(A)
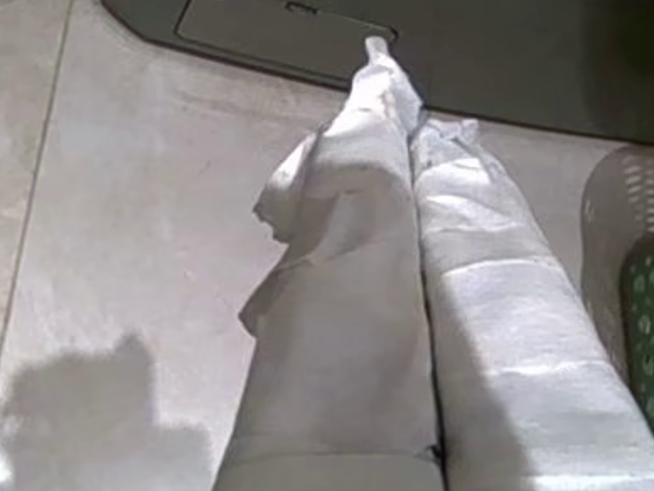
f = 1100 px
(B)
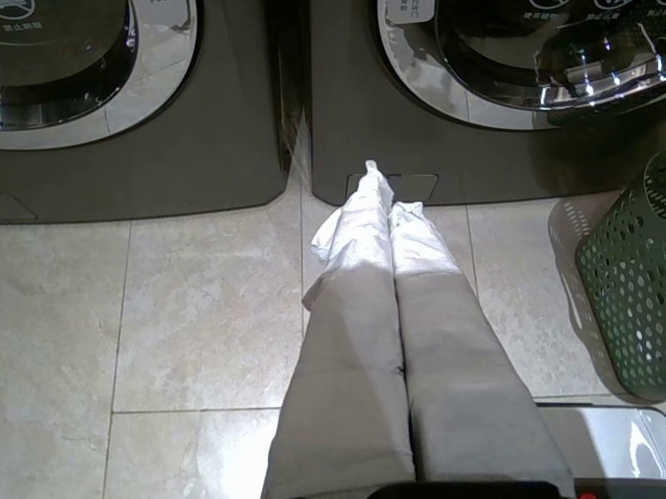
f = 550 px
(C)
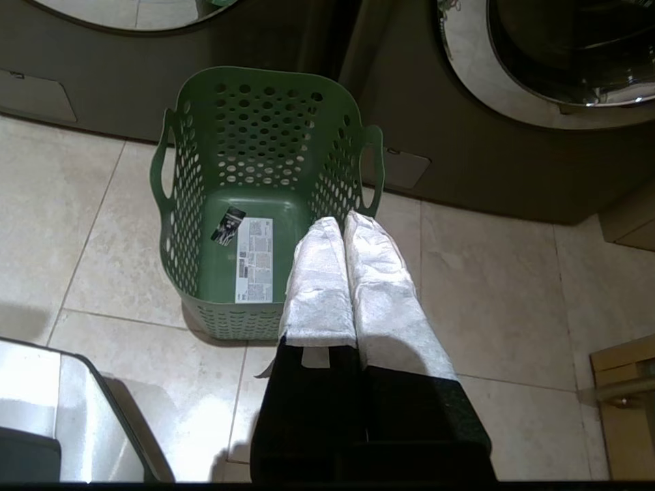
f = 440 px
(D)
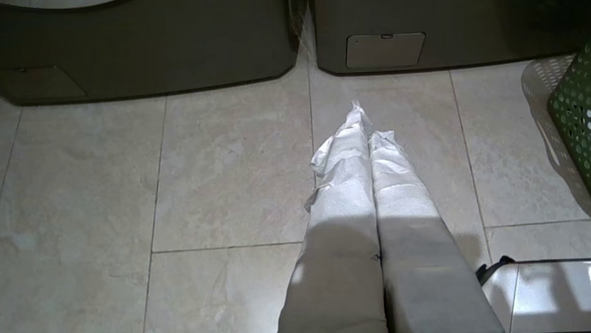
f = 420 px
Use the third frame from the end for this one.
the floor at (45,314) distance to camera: 105.0 centimetres
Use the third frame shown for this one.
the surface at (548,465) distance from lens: 83.1 centimetres
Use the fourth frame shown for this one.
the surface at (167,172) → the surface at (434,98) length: 63.0 centimetres
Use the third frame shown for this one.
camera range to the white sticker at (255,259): 88.3 centimetres
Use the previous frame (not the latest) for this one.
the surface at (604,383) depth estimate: 89.6 centimetres
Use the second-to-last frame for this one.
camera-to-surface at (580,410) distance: 89.2 centimetres
